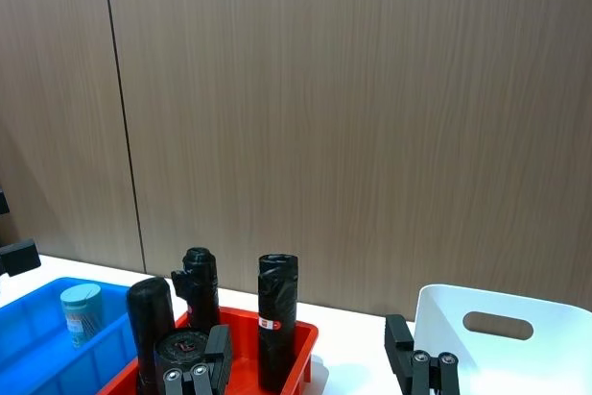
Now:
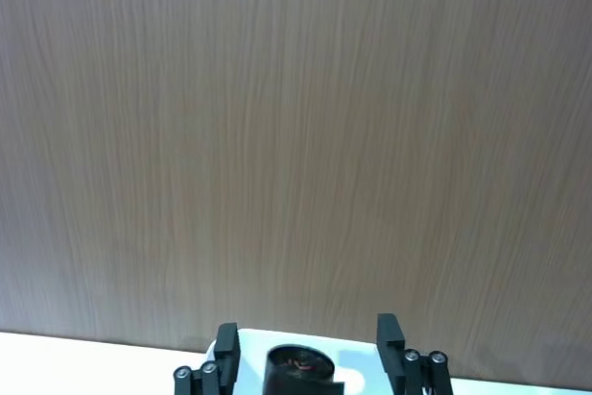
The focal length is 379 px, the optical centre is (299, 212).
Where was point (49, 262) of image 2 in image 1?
[285, 243]
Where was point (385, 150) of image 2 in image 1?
[545, 159]
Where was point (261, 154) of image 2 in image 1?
[447, 164]
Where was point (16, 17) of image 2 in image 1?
[294, 85]
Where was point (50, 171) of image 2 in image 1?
[297, 179]
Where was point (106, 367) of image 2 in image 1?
[321, 319]
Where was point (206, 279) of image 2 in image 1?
[397, 257]
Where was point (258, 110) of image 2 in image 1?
[447, 134]
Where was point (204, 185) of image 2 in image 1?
[403, 188]
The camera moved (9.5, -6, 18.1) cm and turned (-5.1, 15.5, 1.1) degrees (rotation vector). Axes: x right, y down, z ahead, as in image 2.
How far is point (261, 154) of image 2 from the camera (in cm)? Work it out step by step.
In image 1: (447, 164)
Lens distortion: small
With the camera's turn undone = (447, 164) rotated by (5.1, -15.5, -1.1) degrees = (338, 132)
Parallax in x = 338 - 261 = 77 px
Pixels from centre = 338 - 299 = 39 px
Depth = (focal length × move right - pixels from centre × move ahead) / parallax = (379 × 9.5 - 39 × 18.1) / 77 = (3600.5 - 705.9) / 77 = 2894.6 / 77 = 37.6 cm
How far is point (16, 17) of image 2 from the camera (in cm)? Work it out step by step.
In image 1: (294, 85)
Lens distortion: small
With the camera's turn undone = (294, 85) rotated by (5.1, -15.5, -1.1) degrees = (183, 41)
Parallax in x = 183 - 16 = 167 px
Pixels from centre = 183 - 299 = -116 px
Depth = (focal length × move right - pixels from centre × move ahead) / parallax = (379 × 9.5 - (-116) × 18.1) / 167 = (3600.5 - (-2099.6)) / 167 = 5700.1 / 167 = 34.1 cm
